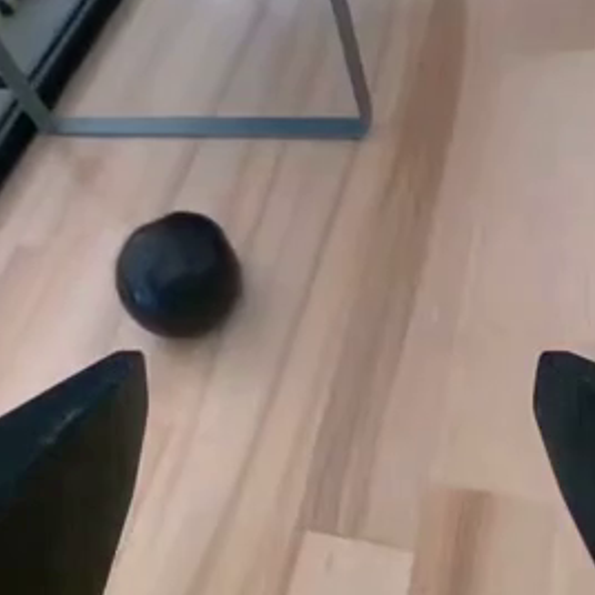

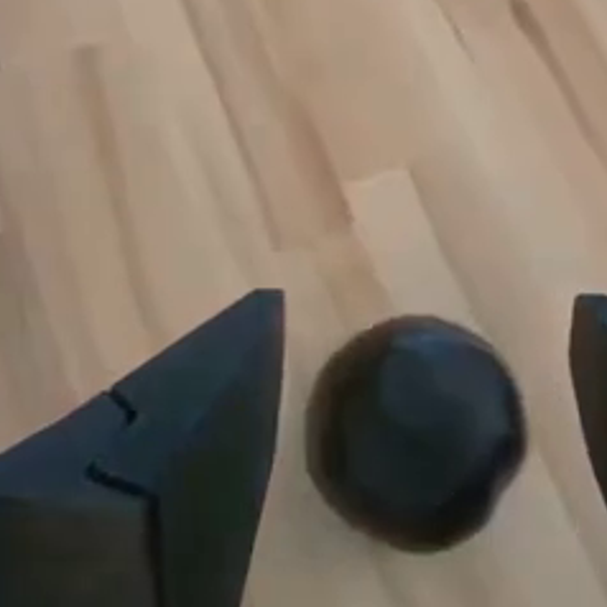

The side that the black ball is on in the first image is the left.
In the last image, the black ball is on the right.
